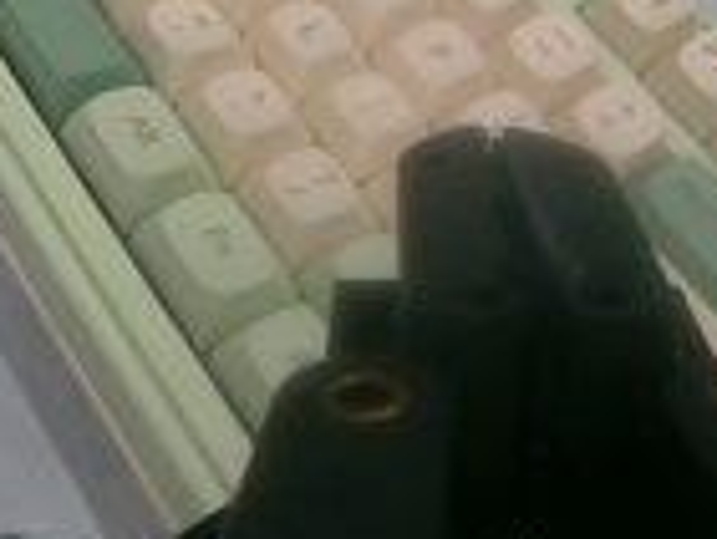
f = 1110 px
I'd like to know how much farther the point at <526, 516> is than the point at <261, 531> from where the camera is. ~20 mm
I'd like to know how much farther the point at <414, 27> is than the point at <22, 450> from where the camera is. ~28 mm
What distance is the point at <714, 78> from the camera at? ~202 mm
